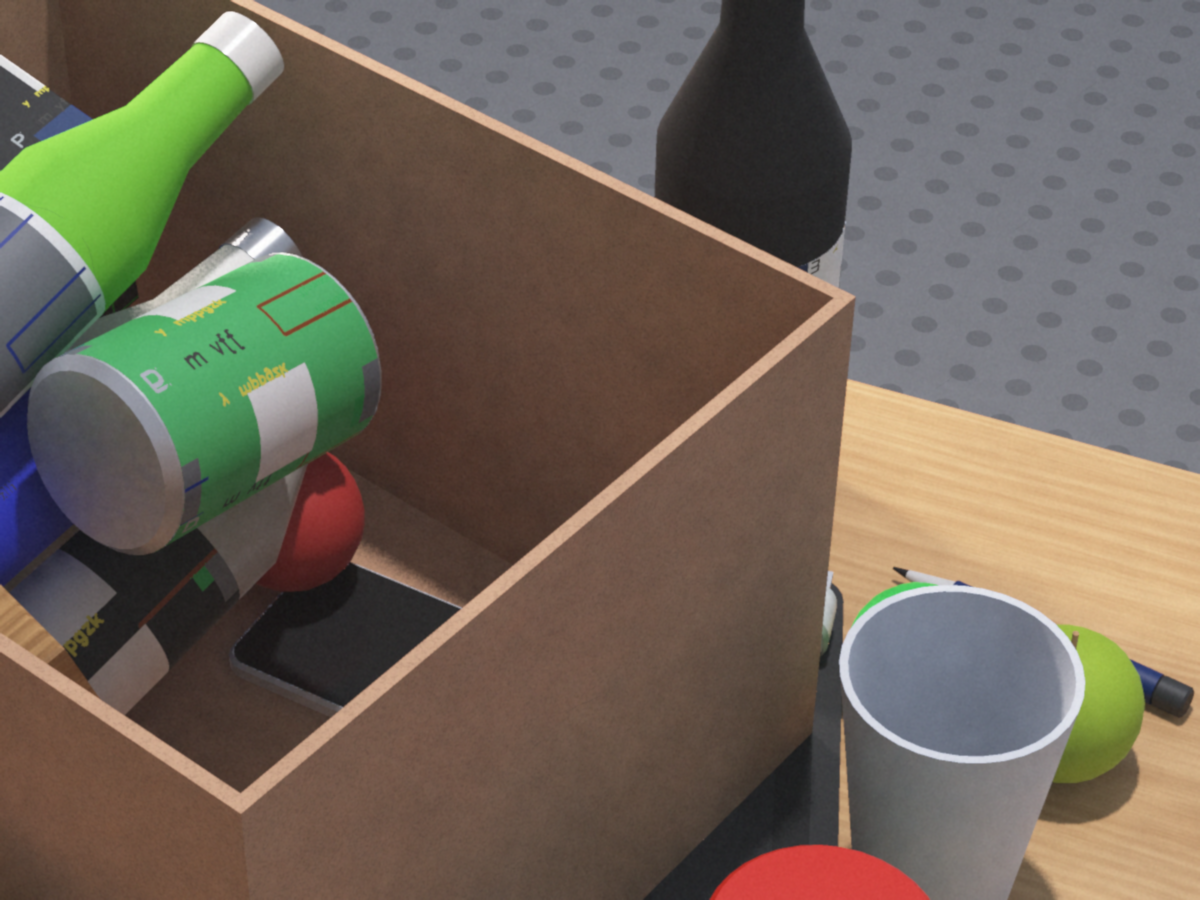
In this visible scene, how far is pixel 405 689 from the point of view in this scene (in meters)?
0.83

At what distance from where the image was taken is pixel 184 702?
3.649 ft

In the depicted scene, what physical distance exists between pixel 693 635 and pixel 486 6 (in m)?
1.82

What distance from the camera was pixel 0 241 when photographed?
3.156 ft

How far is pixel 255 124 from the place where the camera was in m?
1.13

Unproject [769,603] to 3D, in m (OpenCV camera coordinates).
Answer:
(0.061, 0.056, 1.020)

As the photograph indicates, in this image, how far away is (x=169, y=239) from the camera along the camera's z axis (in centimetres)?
121.1

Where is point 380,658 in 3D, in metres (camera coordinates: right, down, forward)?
(-0.087, 0.083, 1.121)

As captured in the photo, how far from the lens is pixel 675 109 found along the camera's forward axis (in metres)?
1.08

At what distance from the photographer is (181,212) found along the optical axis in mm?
1194

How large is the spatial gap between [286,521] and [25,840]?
217 millimetres

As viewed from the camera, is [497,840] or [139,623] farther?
[139,623]

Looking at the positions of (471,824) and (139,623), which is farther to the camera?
(139,623)

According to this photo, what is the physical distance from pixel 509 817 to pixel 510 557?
0.26m

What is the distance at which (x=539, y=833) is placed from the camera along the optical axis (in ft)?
3.11

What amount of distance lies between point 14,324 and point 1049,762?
0.39 meters

